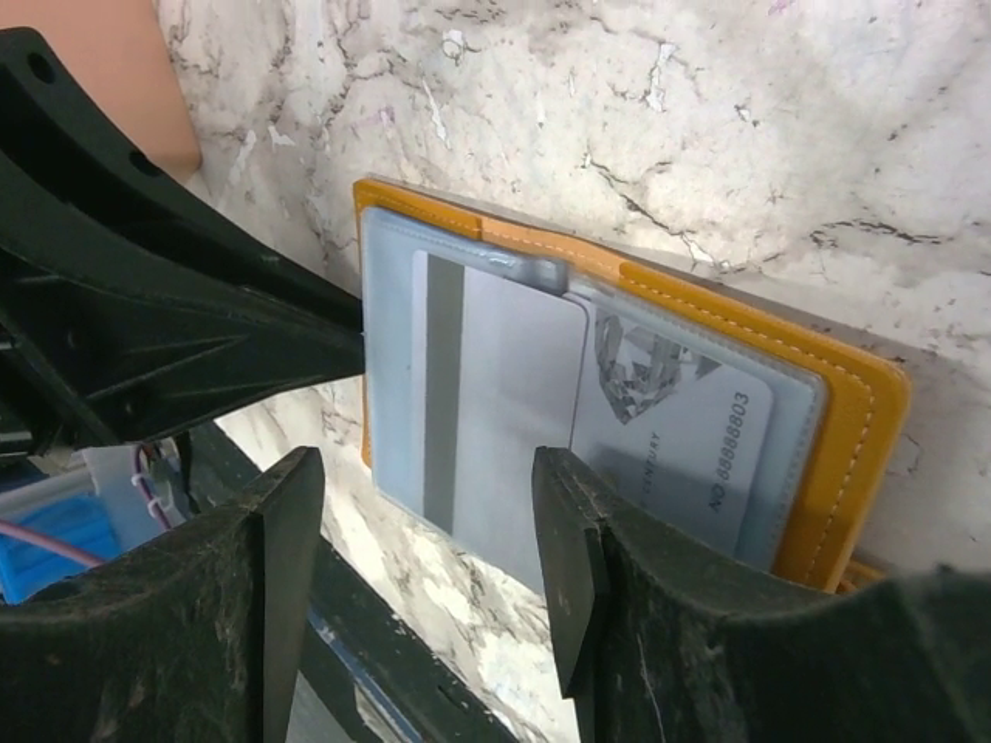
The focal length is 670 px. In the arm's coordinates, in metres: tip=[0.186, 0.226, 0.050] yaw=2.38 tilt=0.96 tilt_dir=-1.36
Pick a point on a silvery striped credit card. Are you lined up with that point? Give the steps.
Silvery striped credit card: pixel (504, 395)
Going straight down, the gripper lands at: (521, 420)
Offset right in the image ≈ -0.006 m
Offset up in the image ≈ 0.004 m
Image right, in the arm's axes = (cos(yaw), sin(yaw)) = (cos(2.38), sin(2.38)) = (-0.724, 0.690)
Image up, in the arm's axes = (-sin(yaw), cos(yaw)) = (-0.690, -0.724)
Move = offset right × image right + offset up × image up = -0.006 × (-0.724, 0.690) + 0.004 × (-0.690, -0.724) = (0.002, -0.007) m
New position = tip + move = (0.186, 0.226) + (0.002, -0.007) = (0.188, 0.219) m
Distance to move = √(0.002² + (-0.007)²) = 0.007 m
Lined up (within 0.02 m)? 0.007 < 0.02, so yes
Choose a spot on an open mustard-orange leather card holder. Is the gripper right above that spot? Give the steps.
Open mustard-orange leather card holder: pixel (867, 410)
Going straight down, the gripper lands at: (521, 420)
Offset right in the image ≈ 0.074 m
Offset up in the image ≈ 0.027 m
Image right, in the arm's axes = (cos(yaw), sin(yaw)) = (cos(2.38), sin(2.38)) = (-0.724, 0.690)
Image up, in the arm's axes = (-sin(yaw), cos(yaw)) = (-0.690, -0.724)
Move = offset right × image right + offset up × image up = 0.074 × (-0.724, 0.690) + 0.027 × (-0.690, -0.724) = (-0.072, 0.032) m
New position = tip + move = (0.186, 0.226) + (-0.072, 0.032) = (0.114, 0.258) m
Distance to move = √((-0.072)² + 0.032²) = 0.079 m
Lined up (within 0.02 m)? 0.079 ≥ 0.02, so no
